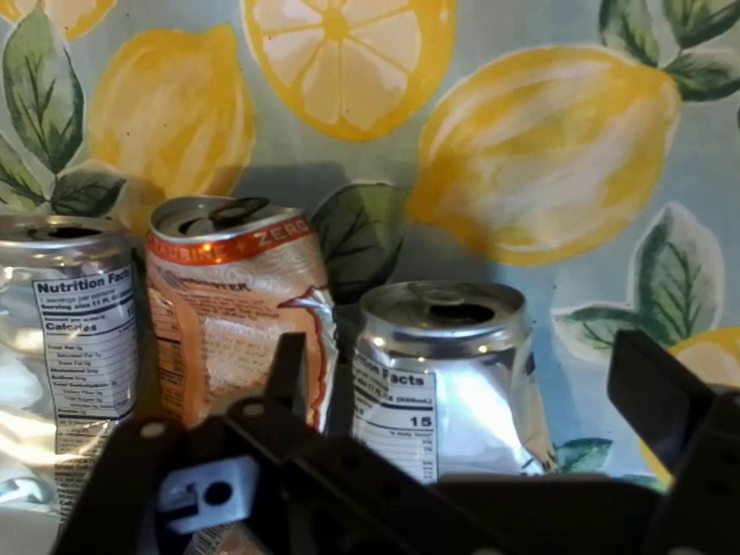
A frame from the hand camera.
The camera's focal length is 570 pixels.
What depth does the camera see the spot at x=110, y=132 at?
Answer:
23.0 cm
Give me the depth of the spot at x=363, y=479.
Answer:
8.7 cm
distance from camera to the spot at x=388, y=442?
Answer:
18.5 cm
